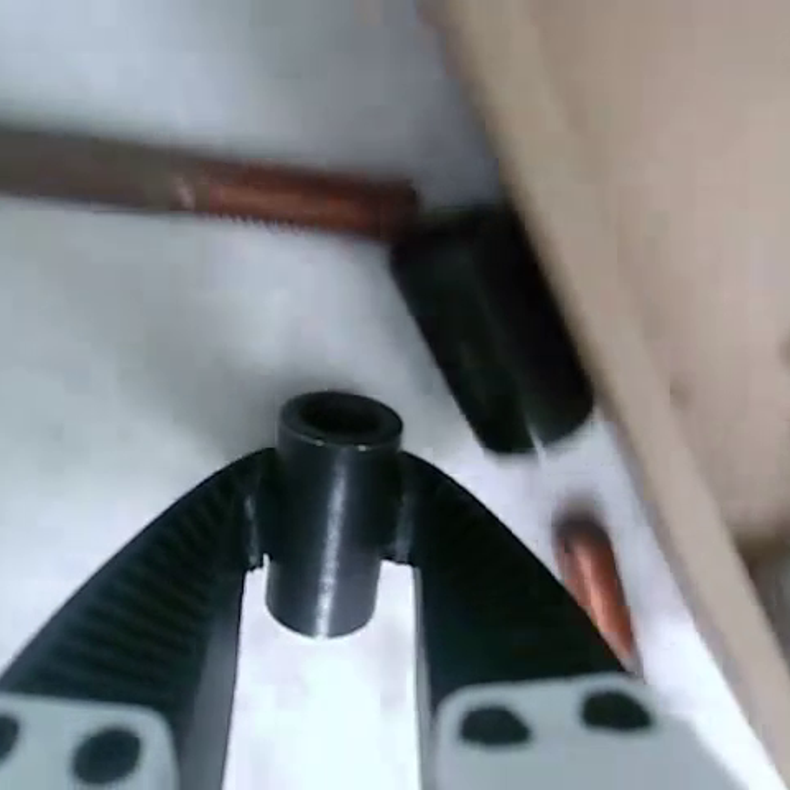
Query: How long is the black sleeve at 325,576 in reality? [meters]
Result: 0.041m
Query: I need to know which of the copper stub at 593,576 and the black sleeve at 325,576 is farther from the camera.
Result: the copper stub
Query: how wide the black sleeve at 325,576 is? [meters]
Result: 0.026m
